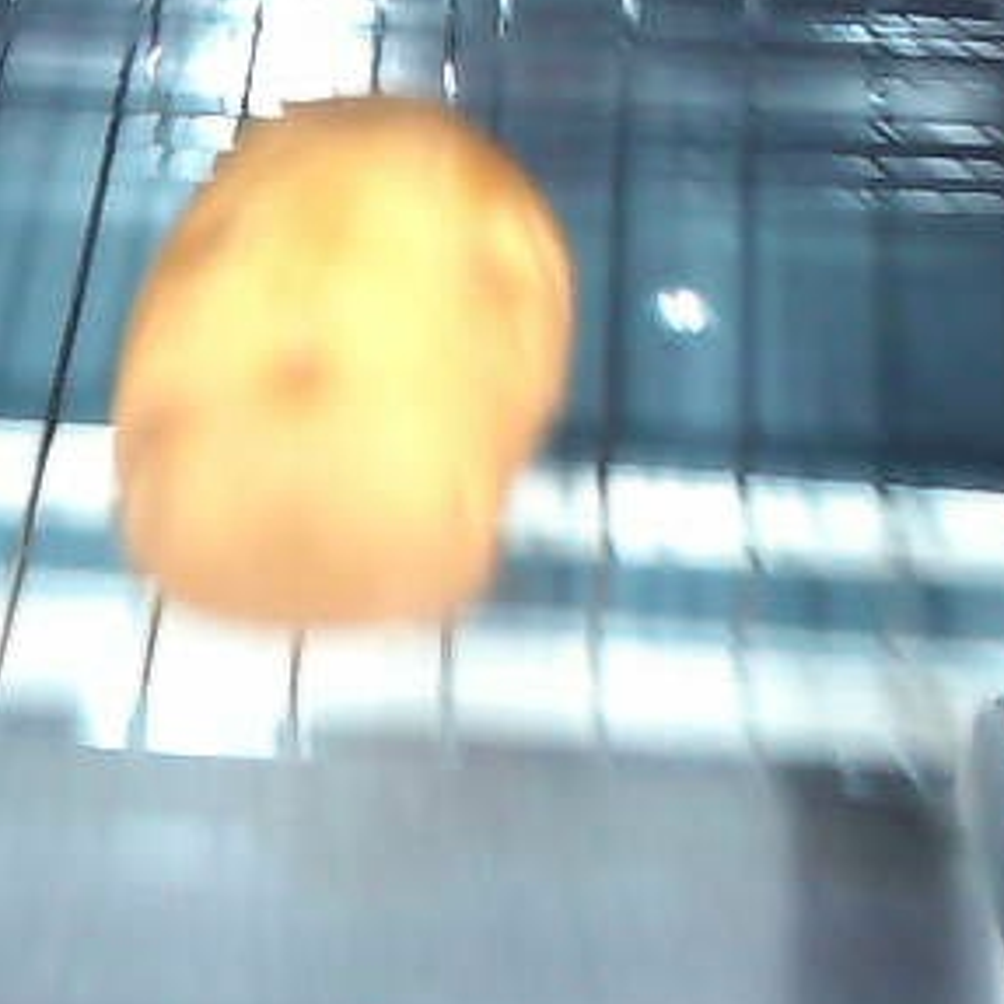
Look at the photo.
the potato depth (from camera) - 0.20m
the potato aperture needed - 0.06m
